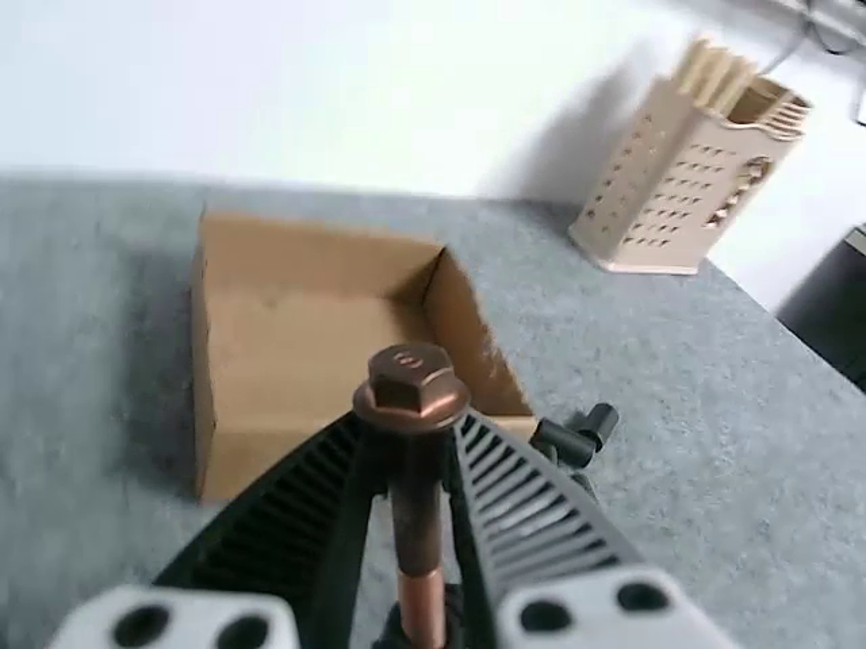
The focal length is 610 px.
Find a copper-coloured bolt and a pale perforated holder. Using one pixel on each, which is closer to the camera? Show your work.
Copper-coloured bolt: pixel (413, 446), depth: about 11.1 cm
Pale perforated holder: pixel (690, 176), depth: about 52.3 cm
Compare the depths: 11.1 < 52.3
Answer: copper-coloured bolt
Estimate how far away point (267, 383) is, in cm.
32.4
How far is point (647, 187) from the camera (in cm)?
52.4
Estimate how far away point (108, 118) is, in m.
0.39
